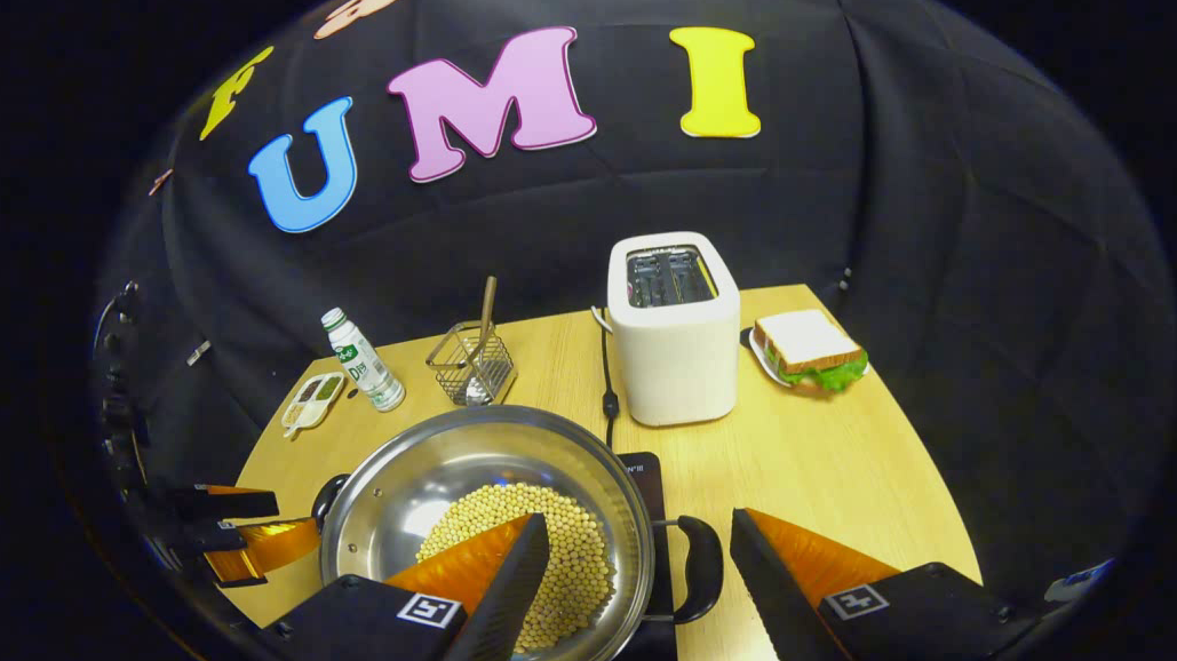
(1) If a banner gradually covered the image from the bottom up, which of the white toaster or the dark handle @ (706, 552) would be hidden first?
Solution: the dark handle
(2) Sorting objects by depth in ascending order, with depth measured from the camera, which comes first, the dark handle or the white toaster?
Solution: the dark handle
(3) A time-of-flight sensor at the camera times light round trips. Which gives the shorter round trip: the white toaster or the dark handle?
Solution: the dark handle
